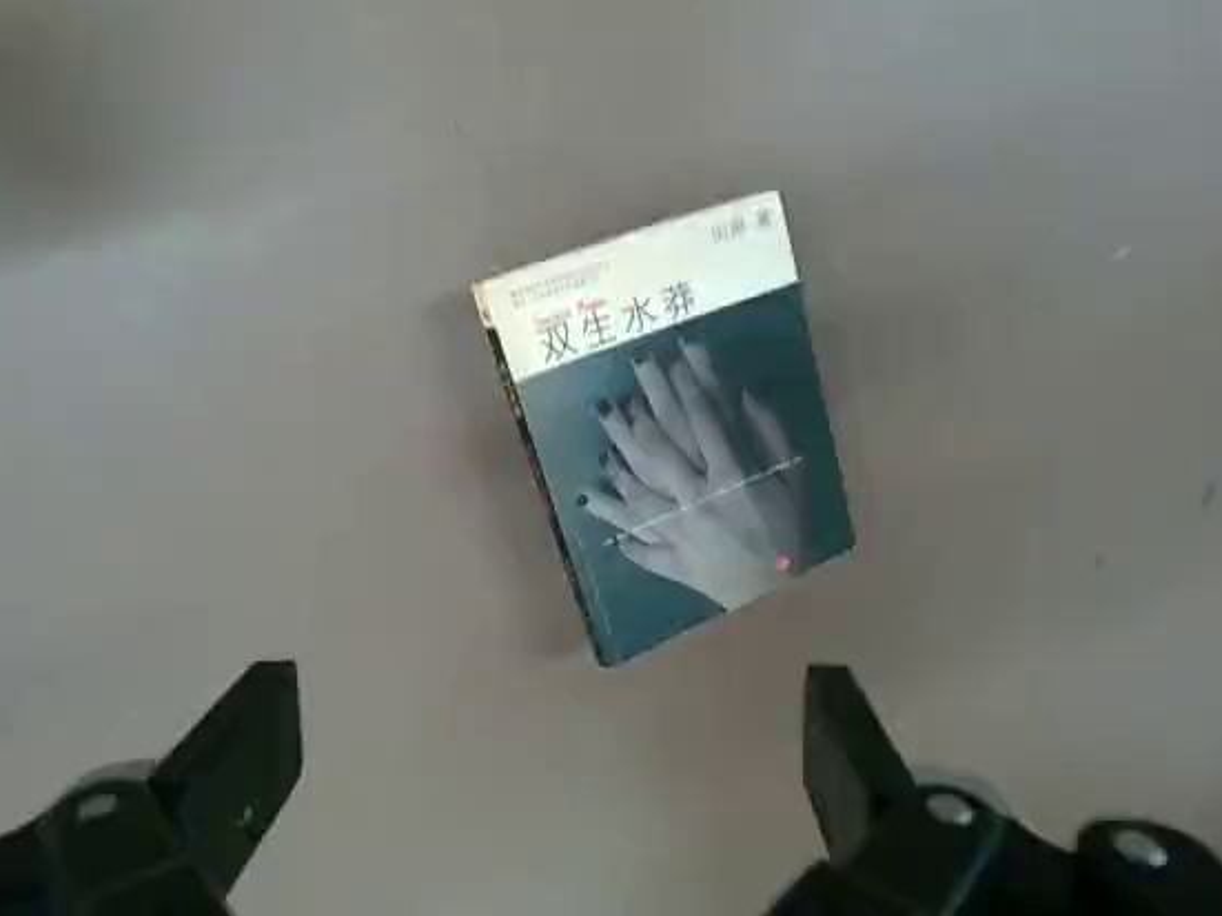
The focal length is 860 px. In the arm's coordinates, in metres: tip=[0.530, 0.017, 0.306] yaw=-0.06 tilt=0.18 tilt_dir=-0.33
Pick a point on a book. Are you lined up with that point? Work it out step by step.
Book: at (655, 362)
Where the gripper would land: (496, 393)
Error right in the image ≈ 0.080 m
Error up in the image ≈ 0.018 m
Image right, in the arm's axes = (cos(yaw), sin(yaw)) = (cos(-0.06), sin(-0.06)) = (0.998, -0.060)
Image up, in the arm's axes = (-sin(yaw), cos(yaw)) = (0.060, 0.998)
Move = error right × image right + error up × image up = 0.080 × (0.998, -0.060) + 0.018 × (0.060, 0.998) = (0.081, 0.013) m
Goal = tip + move = (0.530, 0.017) + (0.081, 0.013) = (0.611, 0.030) m
Length of the move = √(0.081² + 0.013²) = 0.082 m
Lined up (within 0.02 m)? 0.082 ≥ 0.02, so no
